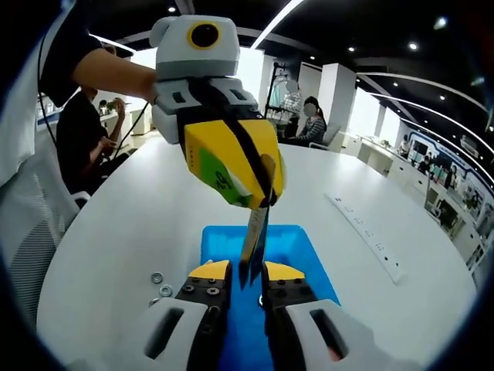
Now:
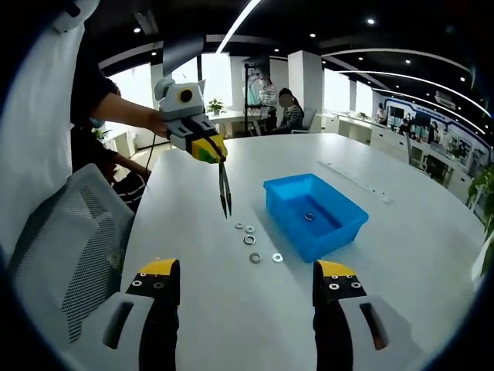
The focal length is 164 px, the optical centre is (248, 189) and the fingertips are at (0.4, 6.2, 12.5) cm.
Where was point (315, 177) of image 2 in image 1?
[301, 232]
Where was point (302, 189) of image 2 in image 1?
[277, 248]
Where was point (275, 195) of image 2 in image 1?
[207, 250]
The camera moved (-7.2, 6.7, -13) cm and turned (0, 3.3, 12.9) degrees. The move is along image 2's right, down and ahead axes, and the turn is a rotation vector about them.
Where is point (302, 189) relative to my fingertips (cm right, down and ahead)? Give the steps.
In image 1: (277, 248)
Lens distortion: small
With the camera's turn undone = (277, 248) rotated by (0, -3.3, -12.9) degrees = (280, 241)
Parallax in y = 241 - 189 = 52 px
Pixels from centre = 241 - 189 = 52 px
Depth = (focal length * move down - pixels from centre * move ahead) / parallax = (164 * 6.7 - 52 * (-13)) / 52 = (1098.8 - (-676)) / 52 = 1774.8 / 52 = 34.1 cm
Right of the camera ≈ 11.8 cm
Down from the camera ≈ 0.1 cm
Offset = (right, down, depth) - fingertips = (11.8, 0.1, 34.1) - (0.4, 6.2, 12.5) = (11.4, -6.1, 21.6) cm
Between the fingers? no
